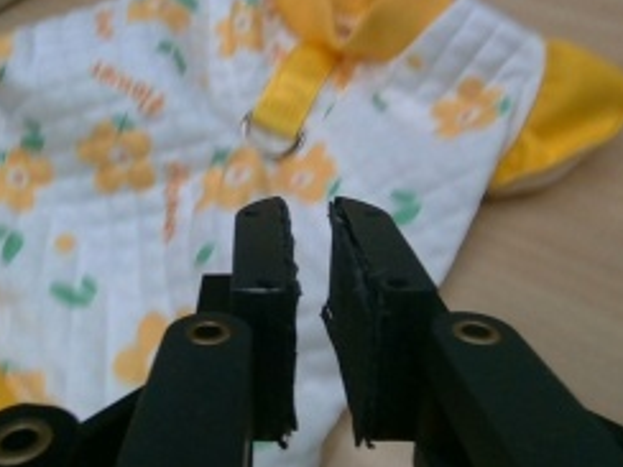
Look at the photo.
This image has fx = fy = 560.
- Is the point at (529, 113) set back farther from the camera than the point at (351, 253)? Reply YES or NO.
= YES.
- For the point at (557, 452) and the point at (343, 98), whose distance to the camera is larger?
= point at (343, 98)
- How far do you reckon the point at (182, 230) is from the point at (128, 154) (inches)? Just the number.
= 1.5
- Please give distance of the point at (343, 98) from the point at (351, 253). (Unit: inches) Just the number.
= 5.6
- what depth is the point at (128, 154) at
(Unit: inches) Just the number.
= 7.7
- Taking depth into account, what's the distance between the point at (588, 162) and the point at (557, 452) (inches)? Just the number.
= 7.3
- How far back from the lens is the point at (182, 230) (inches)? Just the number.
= 7.4
